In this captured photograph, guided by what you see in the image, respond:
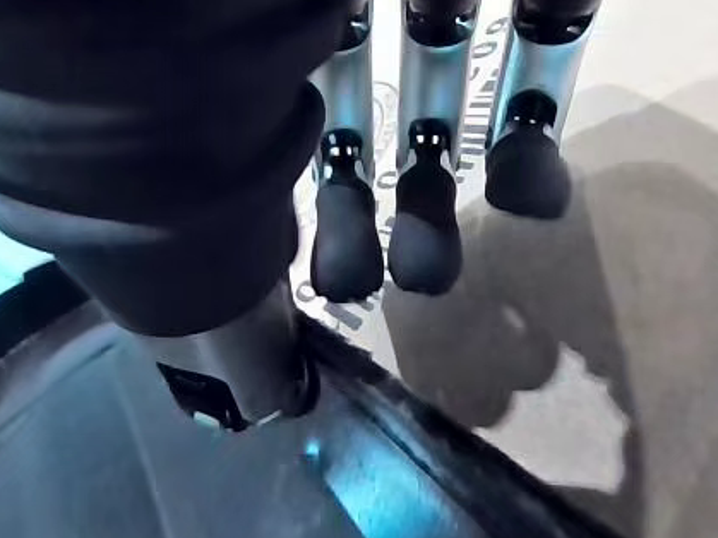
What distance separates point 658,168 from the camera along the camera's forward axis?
12.0 centimetres

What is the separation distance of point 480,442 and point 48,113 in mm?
82

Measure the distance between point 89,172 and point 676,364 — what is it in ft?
0.433

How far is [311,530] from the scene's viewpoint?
0.308 ft

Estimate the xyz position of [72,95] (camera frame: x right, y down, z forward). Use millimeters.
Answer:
(-24, -15, 44)

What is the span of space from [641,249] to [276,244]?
0.109 m

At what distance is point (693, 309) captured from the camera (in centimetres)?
13.5

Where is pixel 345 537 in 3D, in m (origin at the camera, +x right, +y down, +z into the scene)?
(-0.002, 0.045, 0.089)

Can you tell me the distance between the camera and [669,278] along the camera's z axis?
141mm

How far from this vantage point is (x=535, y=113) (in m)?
0.139

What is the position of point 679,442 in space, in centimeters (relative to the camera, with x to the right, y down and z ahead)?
(8.6, 4.6, 14.0)

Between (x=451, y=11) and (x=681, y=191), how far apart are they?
0.251 feet

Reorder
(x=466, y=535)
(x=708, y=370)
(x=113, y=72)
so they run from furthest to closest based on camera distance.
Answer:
(x=708, y=370)
(x=466, y=535)
(x=113, y=72)

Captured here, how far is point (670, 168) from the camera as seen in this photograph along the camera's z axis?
0.120 meters

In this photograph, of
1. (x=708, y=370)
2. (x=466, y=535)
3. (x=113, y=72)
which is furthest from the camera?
(x=708, y=370)

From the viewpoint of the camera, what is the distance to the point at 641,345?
5.03 inches

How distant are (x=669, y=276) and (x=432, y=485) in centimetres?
9.5

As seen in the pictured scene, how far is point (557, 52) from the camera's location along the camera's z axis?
119 millimetres

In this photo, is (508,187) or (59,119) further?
(508,187)

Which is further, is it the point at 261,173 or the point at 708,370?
the point at 708,370

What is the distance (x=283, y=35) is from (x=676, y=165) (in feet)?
0.354

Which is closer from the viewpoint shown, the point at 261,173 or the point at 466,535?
the point at 261,173

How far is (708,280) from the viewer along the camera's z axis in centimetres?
13.7
